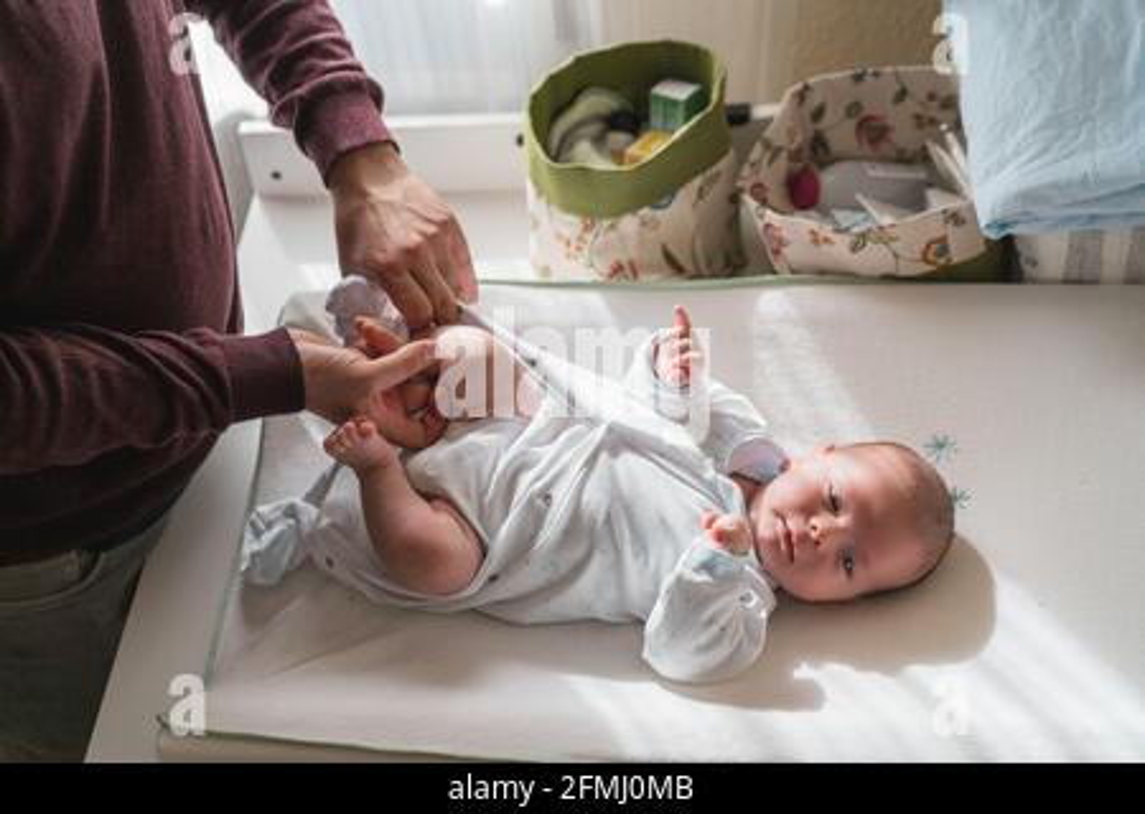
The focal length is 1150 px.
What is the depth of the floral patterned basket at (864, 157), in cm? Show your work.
Edge pixels: (742, 245), (1005, 245)
Real size ≈ 30.0 cm
Size in pixels = 1005 − 742 = 263 px
Depth = focal length × real size / size in pixels = 1150 × 30.0 / 263 = 131.2 cm
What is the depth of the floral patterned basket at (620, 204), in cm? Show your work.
Edge pixels: (632, 41), (630, 281)
Real size ≈ 26.4 cm
Size in pixels = √((632 − 630)² + (281 − 41)²) = 240 px
Depth = focal length × real size / size in pixels = 1150 × 26.4 / 240 = 126.5 cm
